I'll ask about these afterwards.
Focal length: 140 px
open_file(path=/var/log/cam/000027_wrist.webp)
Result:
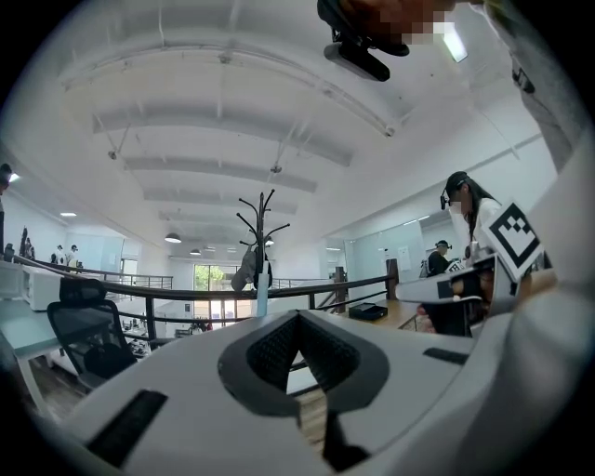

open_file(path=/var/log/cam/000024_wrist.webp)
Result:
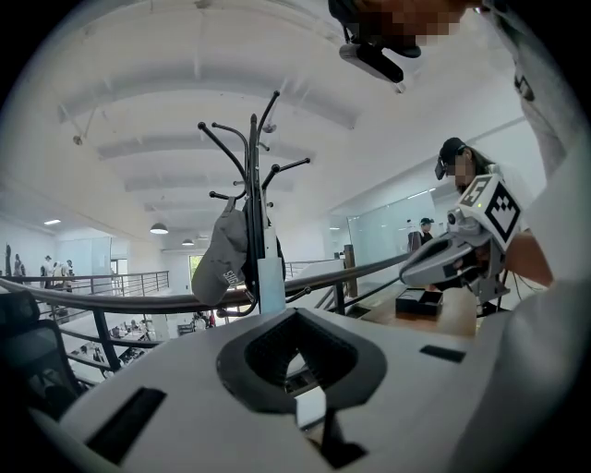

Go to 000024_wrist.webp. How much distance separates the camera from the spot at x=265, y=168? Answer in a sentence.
The z-distance from the camera to the spot at x=265, y=168 is 3.8 metres.
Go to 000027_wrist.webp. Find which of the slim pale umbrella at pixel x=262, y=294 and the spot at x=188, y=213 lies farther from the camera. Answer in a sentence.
Of the slim pale umbrella at pixel x=262, y=294 and the spot at x=188, y=213, the one sitting further away is the spot at x=188, y=213.
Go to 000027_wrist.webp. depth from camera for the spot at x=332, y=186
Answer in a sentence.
Along the camera's viewing axis, the spot at x=332, y=186 is 3.6 metres out.
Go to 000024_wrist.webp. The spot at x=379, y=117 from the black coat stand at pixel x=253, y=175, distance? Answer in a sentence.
Taking depth into account, the spot at x=379, y=117 and the black coat stand at pixel x=253, y=175 are 2.9 metres apart.
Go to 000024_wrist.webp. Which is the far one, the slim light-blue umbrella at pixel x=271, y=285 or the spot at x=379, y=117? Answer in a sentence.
Of the slim light-blue umbrella at pixel x=271, y=285 and the spot at x=379, y=117, the more remote from the camera is the spot at x=379, y=117.
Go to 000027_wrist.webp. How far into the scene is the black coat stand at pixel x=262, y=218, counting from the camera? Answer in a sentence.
The distance from the camera to the black coat stand at pixel x=262, y=218 comes out to 1.0 metres.
